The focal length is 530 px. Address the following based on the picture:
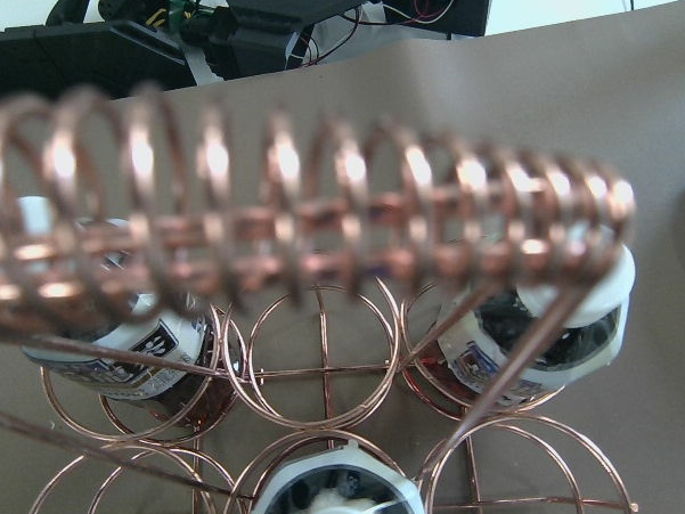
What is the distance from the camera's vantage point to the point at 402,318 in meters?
0.257

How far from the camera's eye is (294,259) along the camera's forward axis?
6.0cm

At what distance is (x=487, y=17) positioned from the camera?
0.560 meters

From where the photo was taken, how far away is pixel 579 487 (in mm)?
329

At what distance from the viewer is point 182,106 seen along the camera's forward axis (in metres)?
0.444

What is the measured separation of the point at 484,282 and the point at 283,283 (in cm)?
2.8

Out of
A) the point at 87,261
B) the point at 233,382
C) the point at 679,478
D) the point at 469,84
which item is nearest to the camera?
the point at 87,261

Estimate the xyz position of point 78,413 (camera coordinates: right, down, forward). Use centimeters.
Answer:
(-17.9, 10.6, 35.5)

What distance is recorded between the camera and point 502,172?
0.258 feet

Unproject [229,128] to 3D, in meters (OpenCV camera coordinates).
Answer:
(-0.093, -0.106, 0.436)

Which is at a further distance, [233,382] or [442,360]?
[442,360]

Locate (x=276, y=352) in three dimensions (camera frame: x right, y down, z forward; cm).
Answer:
(-4.6, 6.6, 36.5)

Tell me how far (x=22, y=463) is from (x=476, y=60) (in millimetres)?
455

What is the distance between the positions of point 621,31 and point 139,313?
0.502 m

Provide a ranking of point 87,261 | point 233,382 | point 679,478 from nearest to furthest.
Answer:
point 87,261, point 233,382, point 679,478

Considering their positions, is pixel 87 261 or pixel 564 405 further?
pixel 564 405

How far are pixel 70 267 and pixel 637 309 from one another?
0.388 meters

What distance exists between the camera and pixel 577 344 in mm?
178

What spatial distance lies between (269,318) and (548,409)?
0.644ft

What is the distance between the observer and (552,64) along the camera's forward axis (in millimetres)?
447

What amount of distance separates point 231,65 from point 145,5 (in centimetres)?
14.9

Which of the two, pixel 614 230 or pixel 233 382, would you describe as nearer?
pixel 614 230

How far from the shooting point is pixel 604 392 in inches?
13.73
